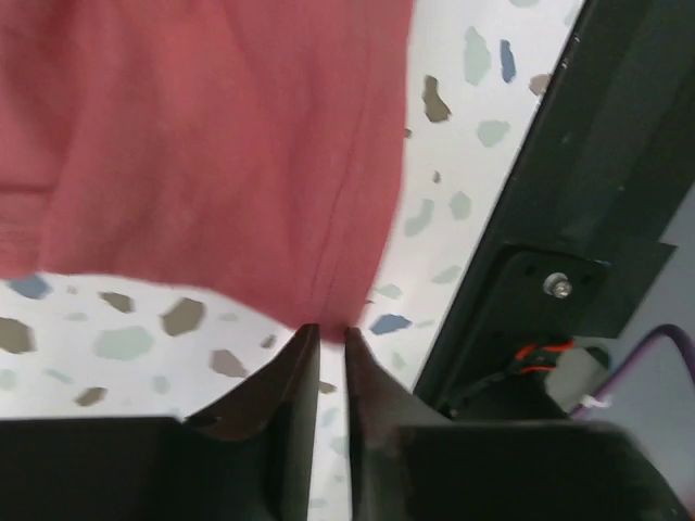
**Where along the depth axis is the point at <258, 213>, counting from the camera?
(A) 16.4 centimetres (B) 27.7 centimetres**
A

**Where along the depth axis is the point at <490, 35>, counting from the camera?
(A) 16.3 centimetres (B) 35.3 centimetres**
A

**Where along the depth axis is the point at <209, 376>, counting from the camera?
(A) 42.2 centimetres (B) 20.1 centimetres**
B

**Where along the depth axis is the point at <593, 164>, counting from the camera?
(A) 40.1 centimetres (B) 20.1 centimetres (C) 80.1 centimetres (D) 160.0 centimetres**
B

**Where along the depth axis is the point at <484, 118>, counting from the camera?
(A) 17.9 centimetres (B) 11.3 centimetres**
A

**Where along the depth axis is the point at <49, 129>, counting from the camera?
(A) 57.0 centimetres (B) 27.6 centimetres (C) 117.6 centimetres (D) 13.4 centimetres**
D

